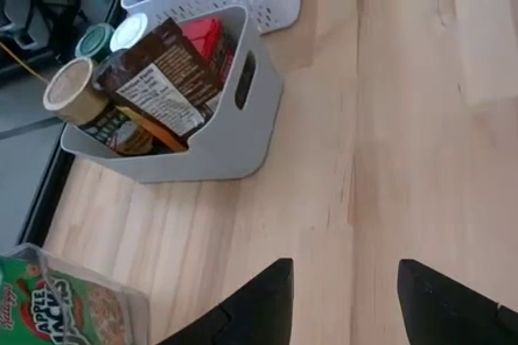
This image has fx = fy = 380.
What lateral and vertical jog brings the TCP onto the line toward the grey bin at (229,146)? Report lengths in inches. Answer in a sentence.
Lining up the fingers on the grey bin at (229,146) means moving them 3.2 inches to the left and 0.0 inches up.
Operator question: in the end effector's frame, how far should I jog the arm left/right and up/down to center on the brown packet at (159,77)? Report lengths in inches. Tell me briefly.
Go 5.4 inches to the left and 2.2 inches up.
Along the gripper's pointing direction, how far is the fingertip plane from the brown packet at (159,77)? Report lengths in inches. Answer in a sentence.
The remaining forward travel before the fingers are even with the brown packet at (159,77) is 8.9 inches.
